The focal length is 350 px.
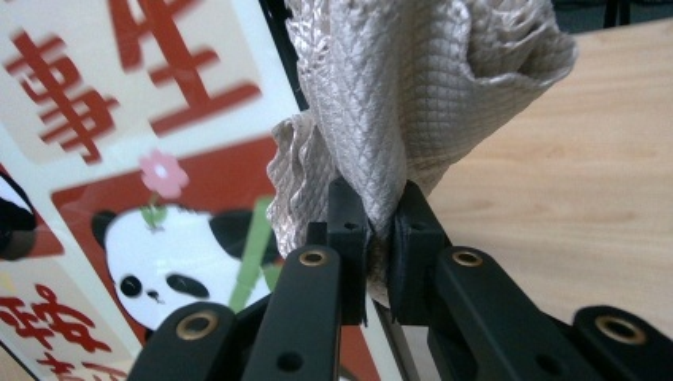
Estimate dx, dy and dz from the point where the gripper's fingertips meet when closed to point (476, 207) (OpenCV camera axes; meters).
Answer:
(0.100, 0.007, 0.152)

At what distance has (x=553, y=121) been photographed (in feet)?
0.963

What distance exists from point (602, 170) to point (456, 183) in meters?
0.100

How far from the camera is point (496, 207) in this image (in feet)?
0.845

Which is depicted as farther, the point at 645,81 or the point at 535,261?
the point at 645,81

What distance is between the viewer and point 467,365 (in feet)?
0.209

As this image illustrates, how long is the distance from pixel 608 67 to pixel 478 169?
159 mm

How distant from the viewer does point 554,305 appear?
0.641ft

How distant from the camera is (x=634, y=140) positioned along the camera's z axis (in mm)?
248

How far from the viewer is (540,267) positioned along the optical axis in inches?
8.40

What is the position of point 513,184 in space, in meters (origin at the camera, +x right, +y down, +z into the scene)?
(0.137, -0.004, 0.265)

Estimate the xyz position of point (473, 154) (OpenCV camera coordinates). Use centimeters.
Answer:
(12.2, -3.1, 30.5)

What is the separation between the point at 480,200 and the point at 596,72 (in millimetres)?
176

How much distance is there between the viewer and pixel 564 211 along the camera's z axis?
0.232 metres

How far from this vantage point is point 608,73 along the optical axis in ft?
1.001

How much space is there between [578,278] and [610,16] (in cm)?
89.2

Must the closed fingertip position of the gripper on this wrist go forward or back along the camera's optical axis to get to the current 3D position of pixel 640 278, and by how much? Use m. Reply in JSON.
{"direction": "forward", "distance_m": 0.075}

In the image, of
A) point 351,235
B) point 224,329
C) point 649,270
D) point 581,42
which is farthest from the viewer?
point 581,42

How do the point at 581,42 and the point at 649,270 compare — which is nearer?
the point at 649,270

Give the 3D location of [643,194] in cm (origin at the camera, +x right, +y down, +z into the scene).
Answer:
(19.6, 0.3, 21.8)

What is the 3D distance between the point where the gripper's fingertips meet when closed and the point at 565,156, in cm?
22.8

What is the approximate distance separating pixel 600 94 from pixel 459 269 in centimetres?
31.5

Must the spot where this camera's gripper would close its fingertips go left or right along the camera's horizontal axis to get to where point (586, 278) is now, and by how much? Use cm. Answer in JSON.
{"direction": "right", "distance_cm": 13.6}

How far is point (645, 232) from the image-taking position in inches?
7.95

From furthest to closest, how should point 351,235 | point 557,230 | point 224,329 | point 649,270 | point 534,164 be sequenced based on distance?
point 534,164
point 557,230
point 649,270
point 351,235
point 224,329

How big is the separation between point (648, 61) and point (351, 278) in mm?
368

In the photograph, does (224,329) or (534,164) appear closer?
(224,329)
